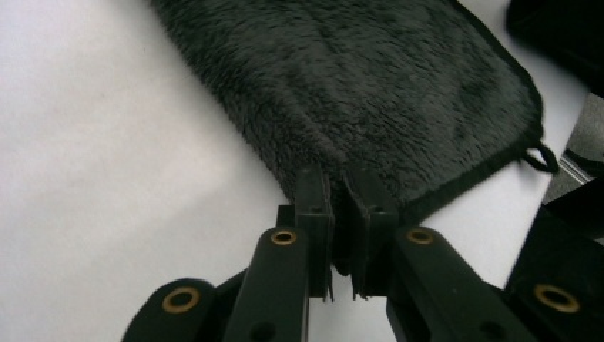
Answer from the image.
What depth would a depth sensor at the camera report for the surface at (190, 59)?
11.7 centimeters
what is distance of the black towel located at (371, 93) to the camera
13.8 centimeters
camera to the surface at (137, 237) distance pls
10.5 centimeters
From this vantage point, how far off is the surface at (3, 118)?
10.8 centimeters
What is the true 3D distance from the black towel located at (371, 93) to the surface at (455, 26)?
9.4 centimeters
